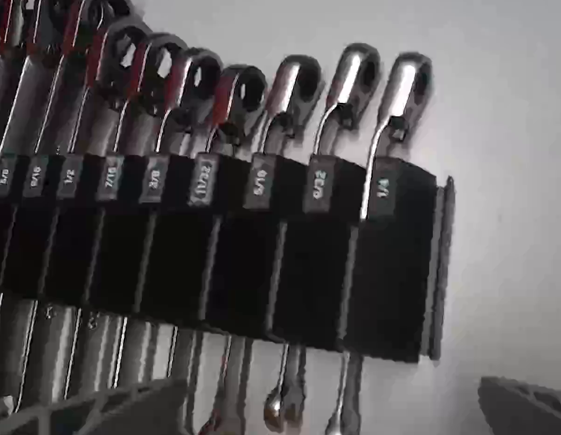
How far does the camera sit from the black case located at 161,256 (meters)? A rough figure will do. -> Depth: 0.14 m.
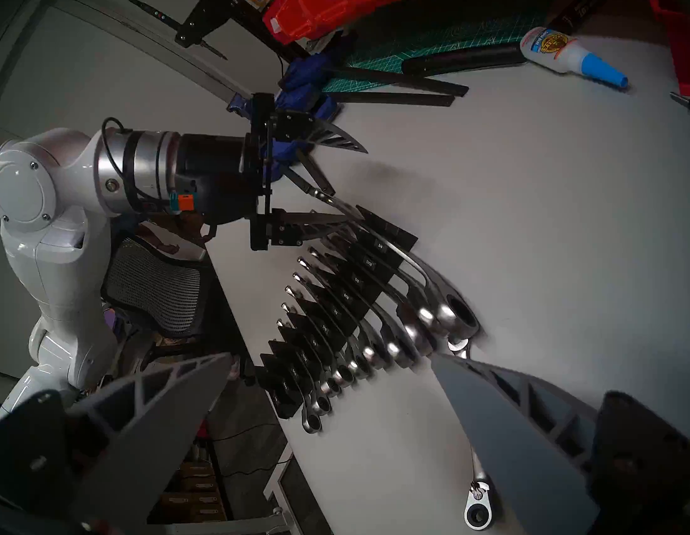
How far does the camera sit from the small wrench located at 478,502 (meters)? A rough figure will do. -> Depth: 0.16 m.
